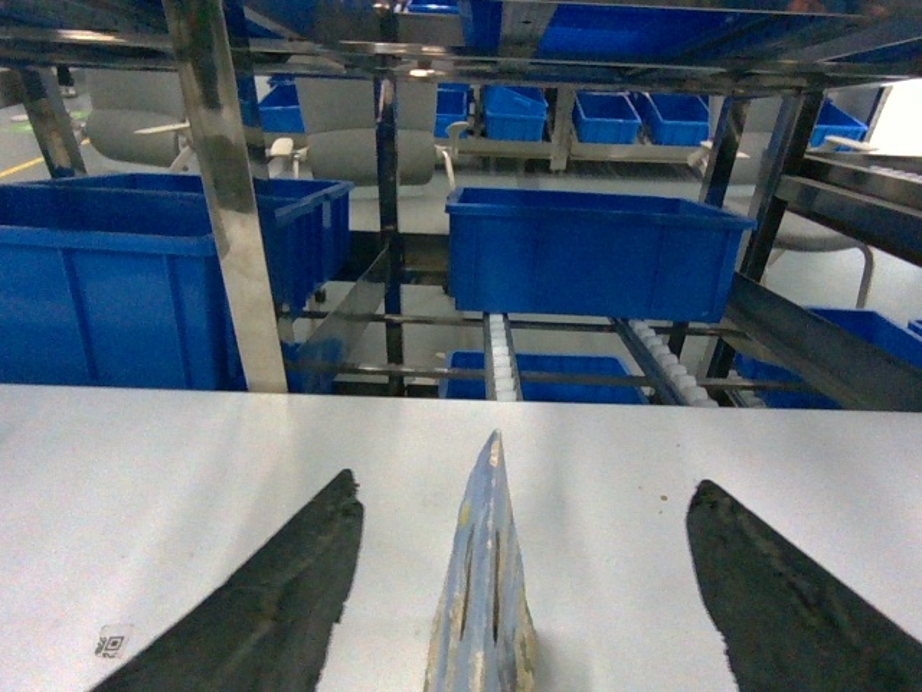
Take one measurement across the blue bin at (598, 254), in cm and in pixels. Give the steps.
Actual size ≈ 45.1 cm
Opposite edges: (449, 248), (736, 260)
Apparent size = sqrt((736 - 449)^2 + (260 - 248)^2) = 287 px
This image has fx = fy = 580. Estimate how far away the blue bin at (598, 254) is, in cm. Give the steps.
Depth = focal length * actual size / apparent size = 580 * 45.1 / 287 = 91.1 cm
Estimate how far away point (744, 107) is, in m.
1.037
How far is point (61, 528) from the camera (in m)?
0.399
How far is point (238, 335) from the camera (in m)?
0.499
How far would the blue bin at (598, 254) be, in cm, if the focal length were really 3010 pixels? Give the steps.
Depth = focal length * actual size / apparent size = 3010 * 45.1 / 287 = 473.0 cm
